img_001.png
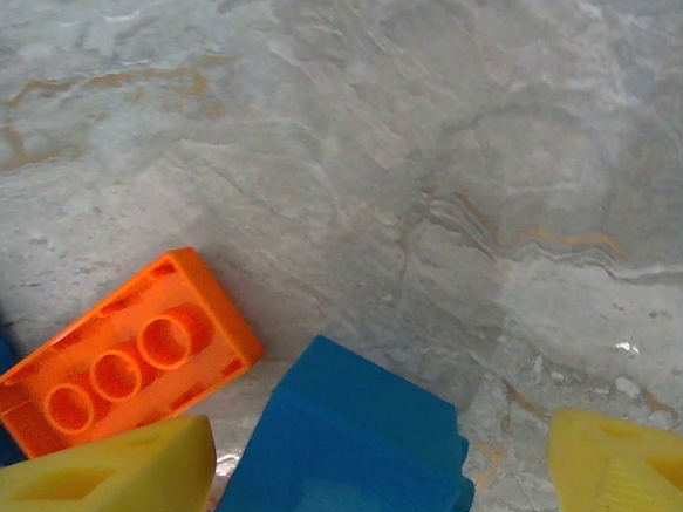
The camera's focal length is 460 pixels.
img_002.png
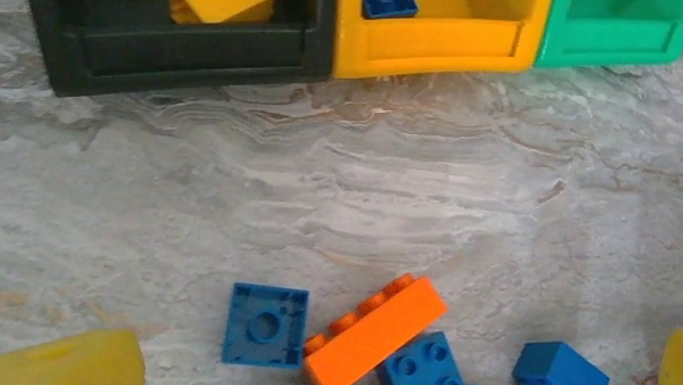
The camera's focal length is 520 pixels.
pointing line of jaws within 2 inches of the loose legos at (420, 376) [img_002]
No

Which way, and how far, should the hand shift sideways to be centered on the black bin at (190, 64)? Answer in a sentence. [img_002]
The left/right gap between the gripper fingers and the black bin at (190, 64) measures 4 inches to the left.

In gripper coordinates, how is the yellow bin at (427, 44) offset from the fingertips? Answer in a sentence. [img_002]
In the tool frame, the yellow bin at (427, 44) is offset from the fingertips by 1 inch to the right, 0 inches up and 8 inches forward.

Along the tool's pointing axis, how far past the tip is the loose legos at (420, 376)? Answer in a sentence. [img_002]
Measured along the approach axis, the fingertips are short of the loose legos at (420, 376) by 4 inches.

